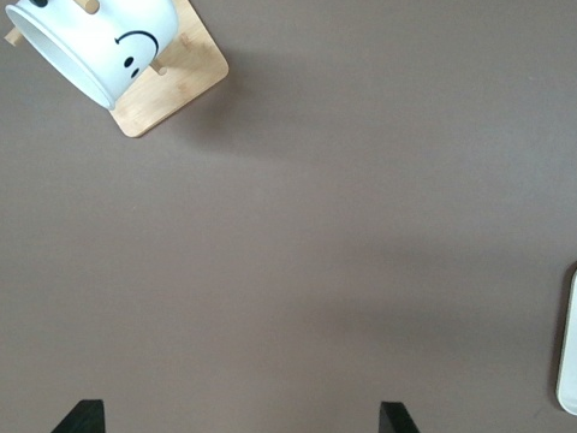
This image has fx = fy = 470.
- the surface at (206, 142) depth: 615 millimetres
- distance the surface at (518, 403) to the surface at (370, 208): 346 millimetres
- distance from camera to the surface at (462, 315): 632 millimetres
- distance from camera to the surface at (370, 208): 622 millimetres
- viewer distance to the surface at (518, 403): 642 millimetres
